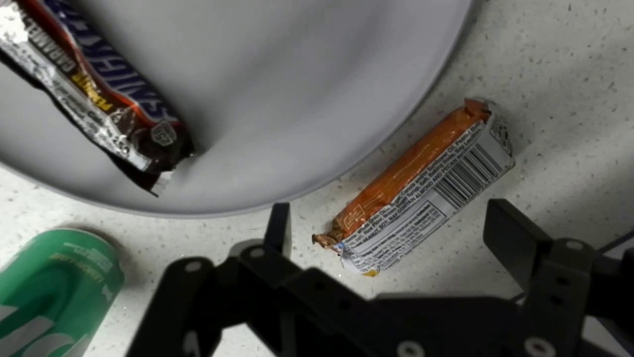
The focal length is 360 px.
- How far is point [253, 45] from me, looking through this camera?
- 17.2 centimetres from the camera.
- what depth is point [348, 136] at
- Roughly 19.1 centimetres.
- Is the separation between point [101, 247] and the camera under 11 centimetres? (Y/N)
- N
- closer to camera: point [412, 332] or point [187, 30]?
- Point [412, 332] sits closer.
